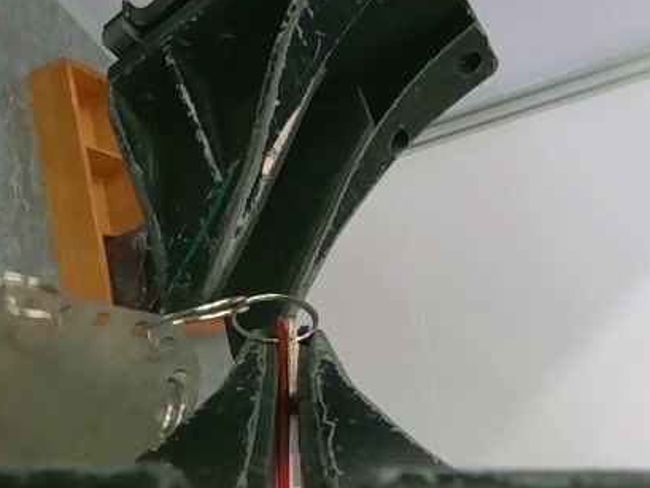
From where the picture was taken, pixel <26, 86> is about 25in away.
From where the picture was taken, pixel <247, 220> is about 7in away.
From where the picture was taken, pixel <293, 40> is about 7in away.
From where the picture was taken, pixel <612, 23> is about 36in away.
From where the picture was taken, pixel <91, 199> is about 24in away.
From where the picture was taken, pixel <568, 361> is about 33in away.
